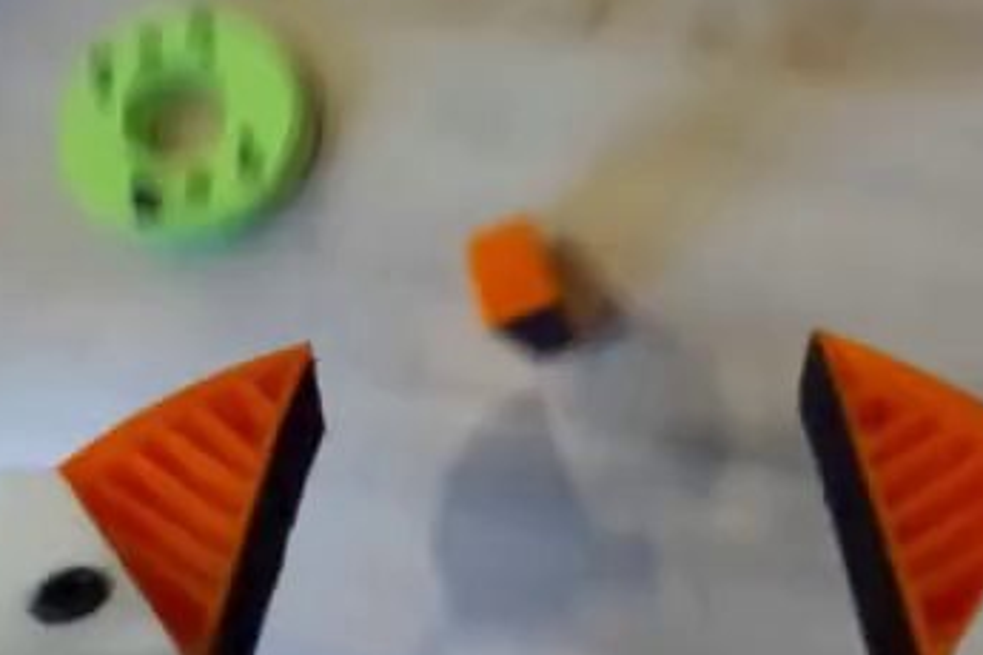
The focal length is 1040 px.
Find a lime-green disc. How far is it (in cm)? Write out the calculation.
Pixel: (189, 138)
Edges: (61, 123), (311, 123)
Apparent size = 311 - 61 = 250 px
Actual size: about 8.9 cm
Depth = focal length * actual size / apparent size = 1040 * 8.9 / 250 = 37.0 cm
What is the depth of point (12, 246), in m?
0.38
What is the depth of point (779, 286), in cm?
33.9
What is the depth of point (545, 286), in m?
0.26
